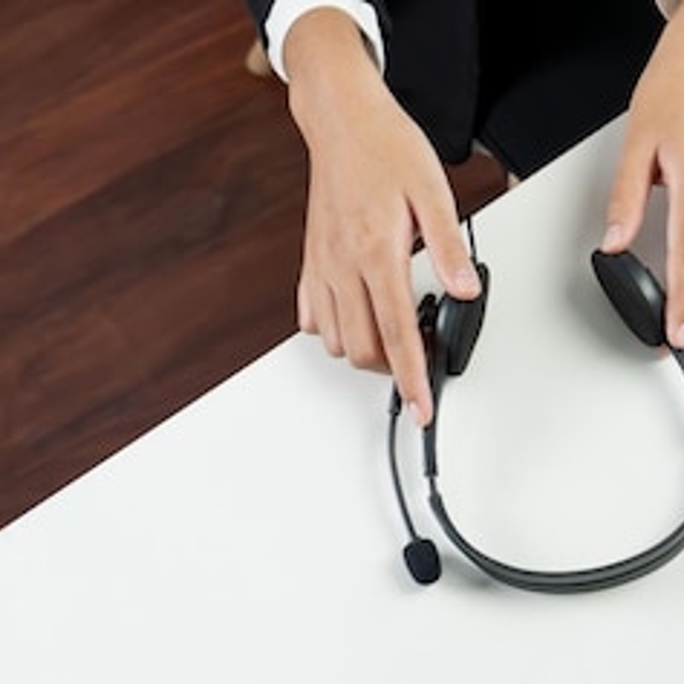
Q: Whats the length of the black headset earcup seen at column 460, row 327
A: 0.06 m
